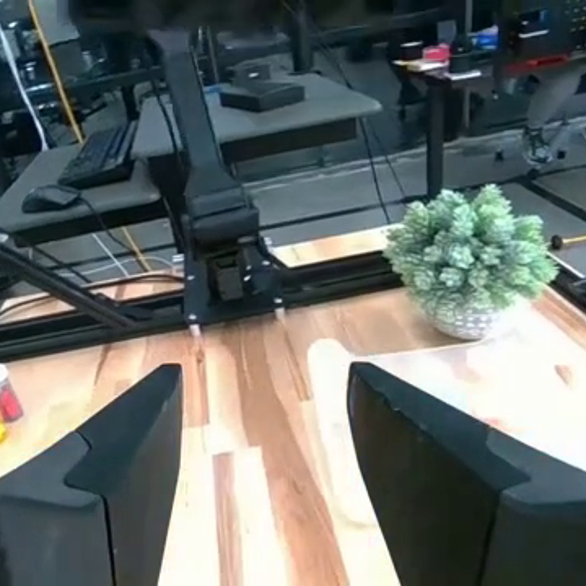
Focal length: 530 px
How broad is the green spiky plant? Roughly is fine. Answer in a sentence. The green spiky plant is approximately 0.13 metres in width.
